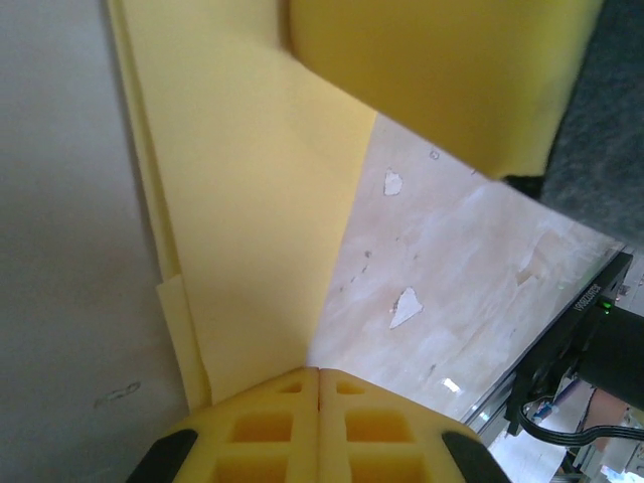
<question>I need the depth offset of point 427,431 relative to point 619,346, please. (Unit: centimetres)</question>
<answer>roughly -20.5 cm</answer>
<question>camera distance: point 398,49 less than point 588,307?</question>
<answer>yep</answer>
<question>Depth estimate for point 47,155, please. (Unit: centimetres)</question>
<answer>roughly 4.6 cm</answer>
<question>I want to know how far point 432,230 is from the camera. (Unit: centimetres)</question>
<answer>roughly 11.2 cm</answer>
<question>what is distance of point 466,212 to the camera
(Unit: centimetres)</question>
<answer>roughly 12.2 cm</answer>
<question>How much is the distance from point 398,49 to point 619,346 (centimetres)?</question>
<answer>roughly 31.4 cm</answer>
